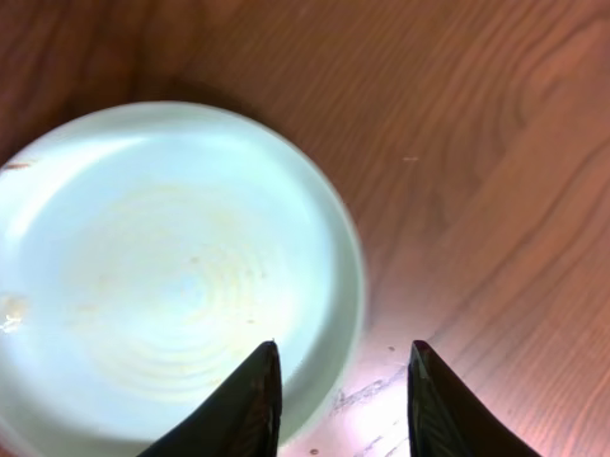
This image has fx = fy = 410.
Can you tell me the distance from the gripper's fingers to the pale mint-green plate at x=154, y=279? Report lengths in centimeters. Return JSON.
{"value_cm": 16.3}
